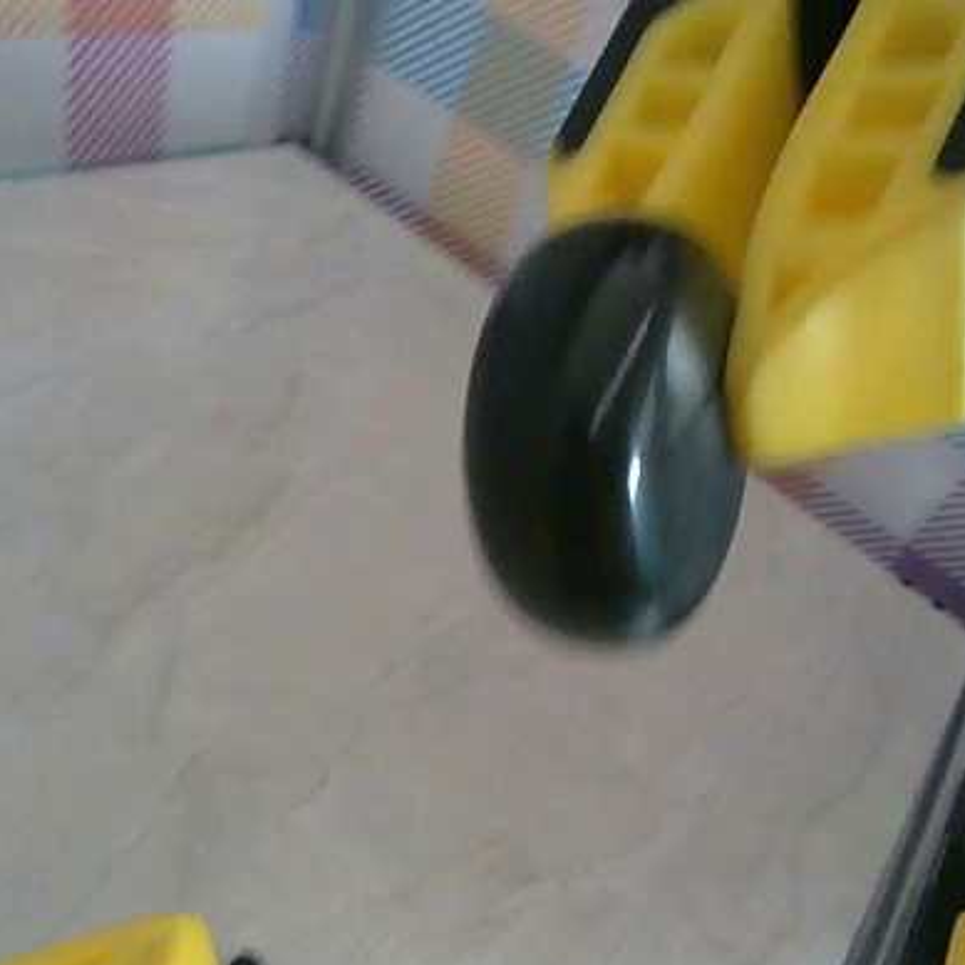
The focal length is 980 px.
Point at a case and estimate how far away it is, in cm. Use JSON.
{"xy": [609, 435], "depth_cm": 9.4}
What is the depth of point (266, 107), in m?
0.842
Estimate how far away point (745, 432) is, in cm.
11.5
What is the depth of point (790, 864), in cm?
49.8
